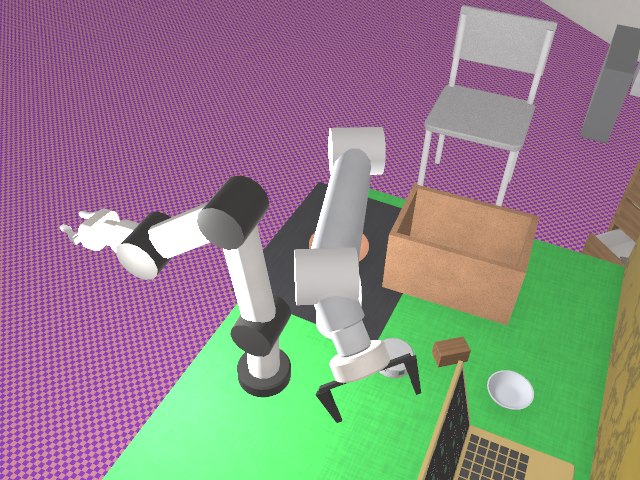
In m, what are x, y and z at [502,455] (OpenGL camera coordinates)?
(0.343, -0.405, -1.181)

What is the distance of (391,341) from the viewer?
1.344 metres

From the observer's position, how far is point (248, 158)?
132.70 inches

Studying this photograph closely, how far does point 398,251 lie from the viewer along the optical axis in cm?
141.4

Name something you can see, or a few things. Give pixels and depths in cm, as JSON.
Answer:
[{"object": "bowl", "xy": [510, 390], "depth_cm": 129.7}]

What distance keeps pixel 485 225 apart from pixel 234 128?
7.648ft

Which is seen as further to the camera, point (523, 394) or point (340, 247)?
point (523, 394)

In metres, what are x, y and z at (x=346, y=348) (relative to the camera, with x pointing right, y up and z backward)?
(0.035, -0.145, -0.839)

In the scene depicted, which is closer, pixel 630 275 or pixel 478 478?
pixel 478 478

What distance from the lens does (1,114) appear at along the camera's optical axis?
3631mm

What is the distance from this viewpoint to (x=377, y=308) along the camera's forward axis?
145.7 centimetres

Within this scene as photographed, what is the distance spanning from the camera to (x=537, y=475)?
3.788 ft

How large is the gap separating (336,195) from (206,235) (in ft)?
0.789

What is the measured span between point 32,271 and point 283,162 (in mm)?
1343

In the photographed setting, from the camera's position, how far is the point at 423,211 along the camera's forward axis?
155.5 cm

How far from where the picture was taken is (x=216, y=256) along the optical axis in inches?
110.93

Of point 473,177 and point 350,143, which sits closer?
point 350,143

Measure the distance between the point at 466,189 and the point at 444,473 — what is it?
2.304 metres
